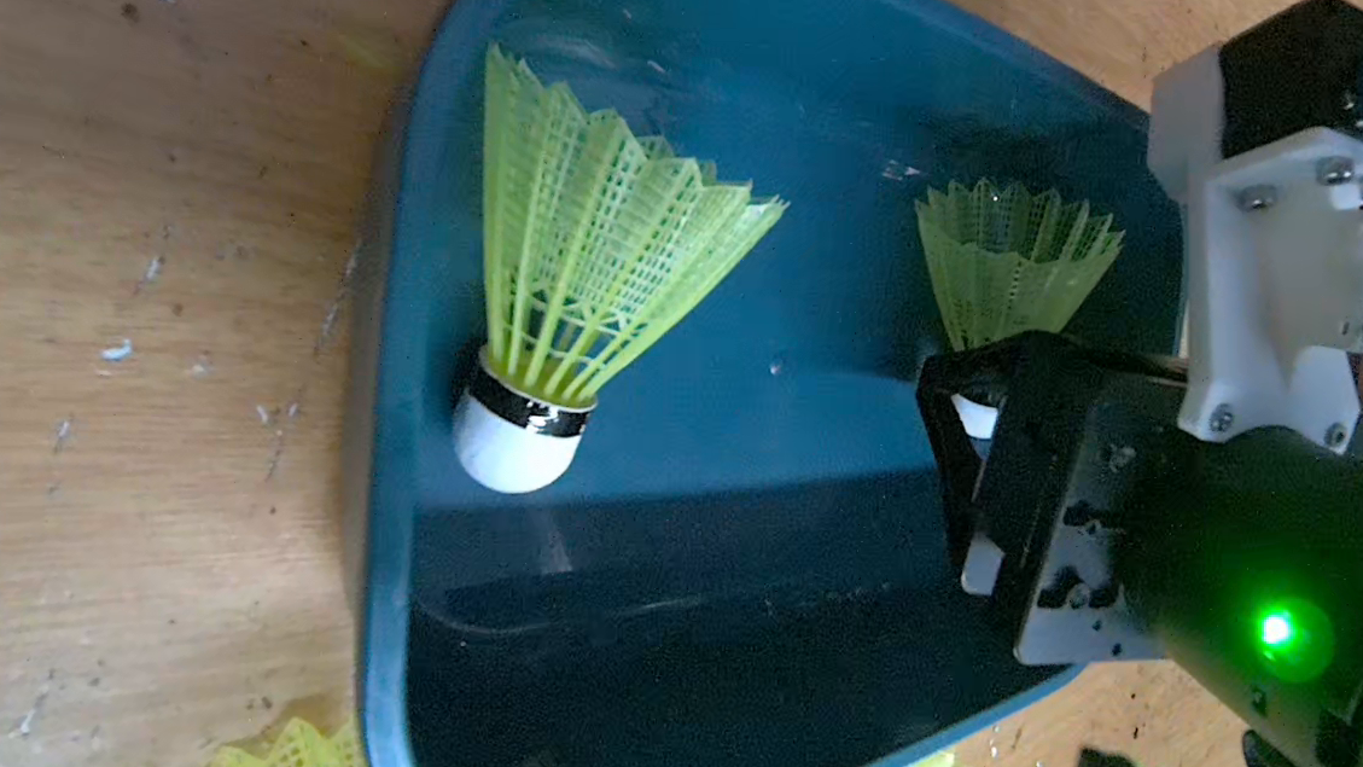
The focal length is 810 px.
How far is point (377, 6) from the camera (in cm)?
16.1
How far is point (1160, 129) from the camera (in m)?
0.19
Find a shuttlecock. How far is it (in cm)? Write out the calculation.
Pixel: (613, 233)
Edges: (460, 458), (634, 135)
Apparent size = sqrt((634 - 460)**2 + (458 - 135)**2) = 367 px
Actual size ~ 7.5 cm
Depth = focal length * actual size / apparent size = 810 * 7.5 / 367 = 16.6 cm
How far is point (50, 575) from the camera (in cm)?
14.0
